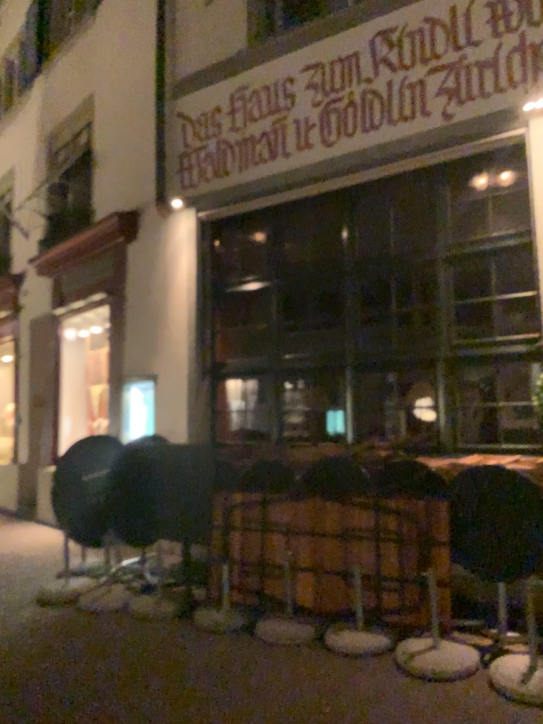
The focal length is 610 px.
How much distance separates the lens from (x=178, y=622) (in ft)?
13.6

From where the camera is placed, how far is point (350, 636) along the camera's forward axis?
11.9ft

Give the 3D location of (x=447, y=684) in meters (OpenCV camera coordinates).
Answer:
(0.91, 1.70, 3.15)

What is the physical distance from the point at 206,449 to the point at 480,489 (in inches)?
84.0

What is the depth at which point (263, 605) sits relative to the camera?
4230 mm

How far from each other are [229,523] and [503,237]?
2983mm

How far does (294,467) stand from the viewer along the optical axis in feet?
15.3

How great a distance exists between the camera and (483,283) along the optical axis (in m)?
4.76

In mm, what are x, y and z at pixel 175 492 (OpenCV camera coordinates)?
(-774, 1124, 4996)

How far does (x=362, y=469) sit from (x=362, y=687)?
1.40 m

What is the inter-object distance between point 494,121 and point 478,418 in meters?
2.24

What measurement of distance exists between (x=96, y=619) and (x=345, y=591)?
1764 millimetres

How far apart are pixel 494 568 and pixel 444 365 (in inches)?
66.9

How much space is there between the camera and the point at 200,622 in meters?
4.13

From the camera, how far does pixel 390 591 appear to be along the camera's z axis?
12.6 feet

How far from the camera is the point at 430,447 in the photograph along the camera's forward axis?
4.77 meters

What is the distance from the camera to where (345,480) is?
418 cm

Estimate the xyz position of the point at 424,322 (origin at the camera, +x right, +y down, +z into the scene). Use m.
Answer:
(1.25, -0.26, 4.98)
